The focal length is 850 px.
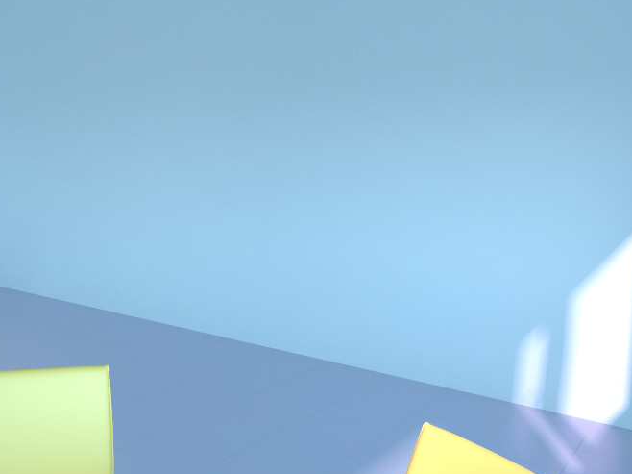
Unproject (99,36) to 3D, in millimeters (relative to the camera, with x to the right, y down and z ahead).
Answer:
(-1569, -1455, 6109)

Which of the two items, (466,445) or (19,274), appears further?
(19,274)

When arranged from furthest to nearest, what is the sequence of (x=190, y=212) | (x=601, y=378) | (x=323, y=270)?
(x=190, y=212) → (x=323, y=270) → (x=601, y=378)

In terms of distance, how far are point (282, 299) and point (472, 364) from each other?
1.27 metres

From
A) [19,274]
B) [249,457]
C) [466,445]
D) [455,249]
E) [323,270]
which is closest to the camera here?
[466,445]

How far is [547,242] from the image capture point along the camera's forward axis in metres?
4.64

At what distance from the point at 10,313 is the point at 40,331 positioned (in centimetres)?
55

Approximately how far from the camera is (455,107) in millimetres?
4922

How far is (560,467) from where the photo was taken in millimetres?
3742

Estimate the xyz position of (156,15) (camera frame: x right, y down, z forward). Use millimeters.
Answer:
(-1114, -1538, 5901)

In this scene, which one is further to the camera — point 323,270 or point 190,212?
point 190,212

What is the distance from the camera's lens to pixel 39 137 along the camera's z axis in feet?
21.0

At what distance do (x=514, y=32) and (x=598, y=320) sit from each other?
1632 millimetres

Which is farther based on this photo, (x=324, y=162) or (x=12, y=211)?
(x=12, y=211)

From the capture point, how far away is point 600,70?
15.1ft

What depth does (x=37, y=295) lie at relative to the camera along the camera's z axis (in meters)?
6.47

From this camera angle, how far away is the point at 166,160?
19.1 feet

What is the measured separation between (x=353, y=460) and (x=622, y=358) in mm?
1670

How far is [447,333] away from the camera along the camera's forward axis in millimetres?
4872

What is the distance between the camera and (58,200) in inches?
250

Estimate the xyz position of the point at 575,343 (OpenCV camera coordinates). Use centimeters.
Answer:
(135, 56, 454)

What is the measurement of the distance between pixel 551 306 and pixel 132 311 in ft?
9.63

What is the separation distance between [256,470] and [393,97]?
2560 mm
